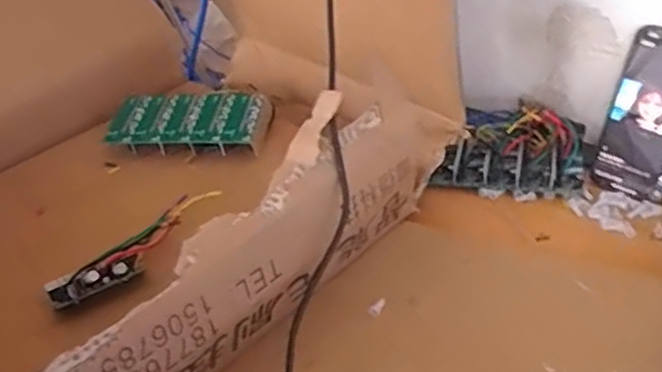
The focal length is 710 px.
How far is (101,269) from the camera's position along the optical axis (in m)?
0.573

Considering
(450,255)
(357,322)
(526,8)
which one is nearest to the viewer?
(357,322)

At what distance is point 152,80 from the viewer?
89.0 cm

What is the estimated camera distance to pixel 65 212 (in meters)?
0.700

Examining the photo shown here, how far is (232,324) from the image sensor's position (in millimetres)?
531

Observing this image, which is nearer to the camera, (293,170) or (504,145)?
(293,170)

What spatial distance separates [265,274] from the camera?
0.534m

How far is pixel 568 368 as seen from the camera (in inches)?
21.27

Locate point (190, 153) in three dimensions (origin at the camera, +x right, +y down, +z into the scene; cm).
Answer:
(-14.6, -3.4, 73.3)

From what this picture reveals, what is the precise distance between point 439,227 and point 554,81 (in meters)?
0.240

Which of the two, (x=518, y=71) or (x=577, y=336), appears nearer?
(x=577, y=336)

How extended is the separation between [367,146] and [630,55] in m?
0.319

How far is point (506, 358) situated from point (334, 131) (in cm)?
22.4

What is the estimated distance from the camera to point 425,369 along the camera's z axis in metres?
0.556

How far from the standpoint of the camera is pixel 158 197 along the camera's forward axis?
0.721 meters

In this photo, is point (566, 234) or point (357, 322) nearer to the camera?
point (357, 322)

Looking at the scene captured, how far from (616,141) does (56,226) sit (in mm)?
573

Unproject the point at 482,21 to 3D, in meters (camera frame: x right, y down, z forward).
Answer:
(0.171, -0.186, 0.811)

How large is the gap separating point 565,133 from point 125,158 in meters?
0.474

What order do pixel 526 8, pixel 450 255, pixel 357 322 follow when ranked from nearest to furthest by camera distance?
1. pixel 357 322
2. pixel 450 255
3. pixel 526 8

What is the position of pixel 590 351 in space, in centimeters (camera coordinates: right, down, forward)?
(20.0, 12.8, 55.3)

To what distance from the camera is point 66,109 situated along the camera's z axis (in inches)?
33.65

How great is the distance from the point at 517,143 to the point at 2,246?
0.546 m
